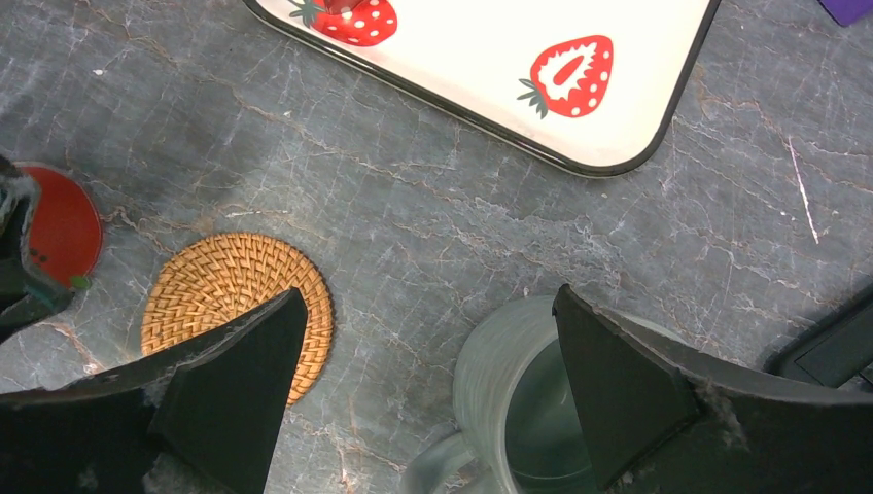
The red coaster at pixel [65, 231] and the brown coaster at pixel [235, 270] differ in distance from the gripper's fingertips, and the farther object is the red coaster.
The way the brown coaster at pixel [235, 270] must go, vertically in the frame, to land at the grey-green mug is down.
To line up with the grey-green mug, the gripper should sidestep right.
